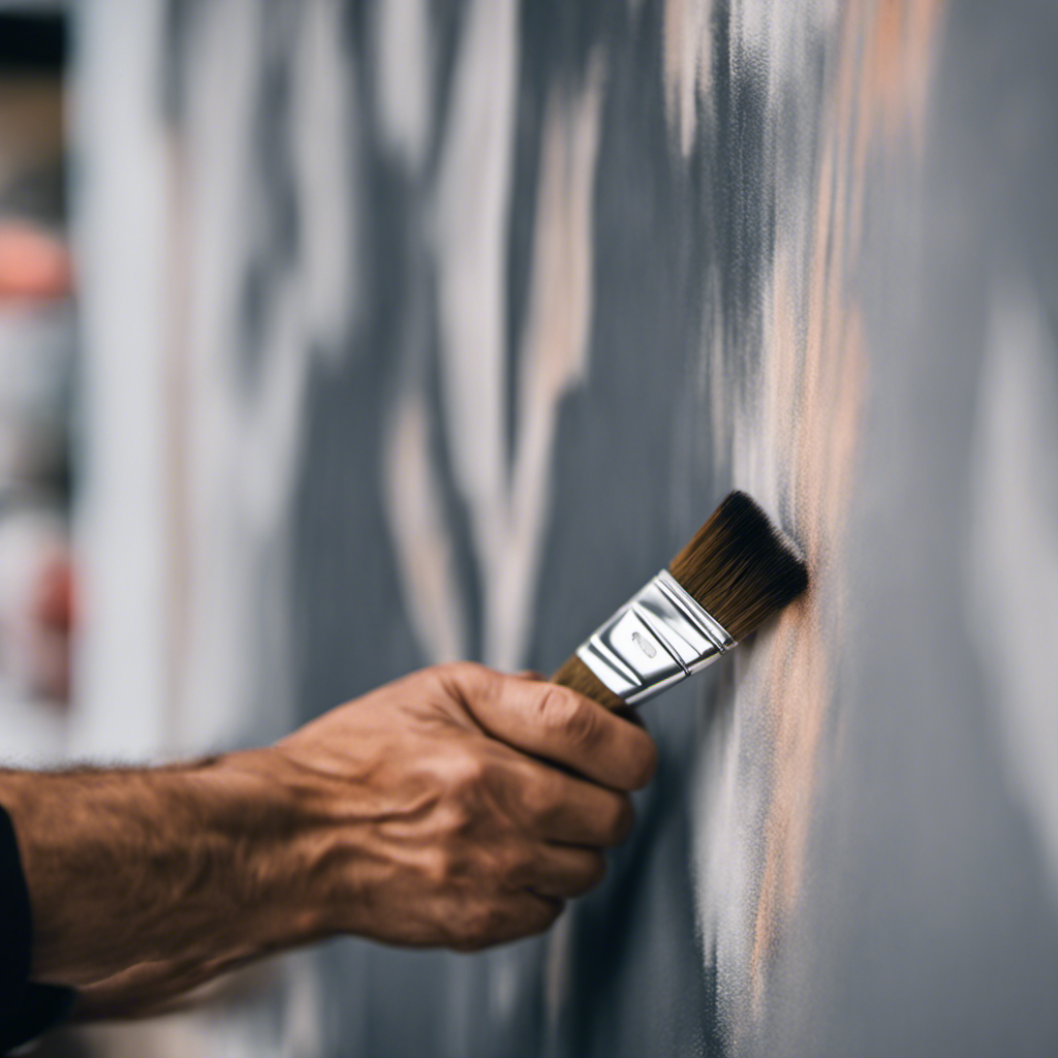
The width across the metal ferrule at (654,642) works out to 4 cm.
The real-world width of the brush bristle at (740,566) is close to 4 cm.
